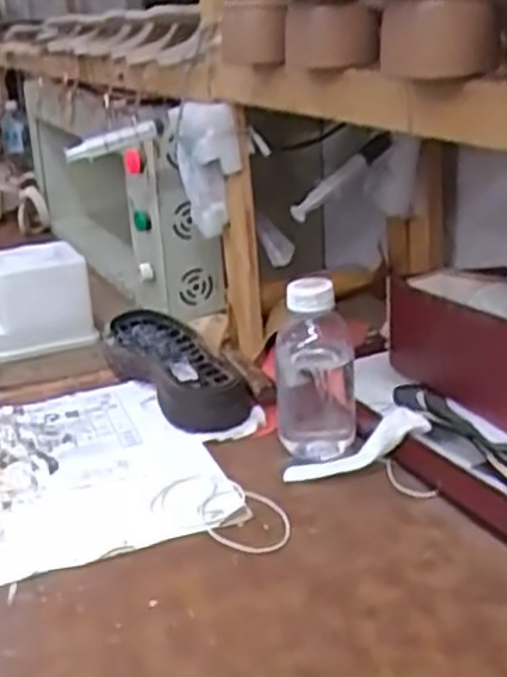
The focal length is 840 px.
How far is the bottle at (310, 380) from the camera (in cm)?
75.6
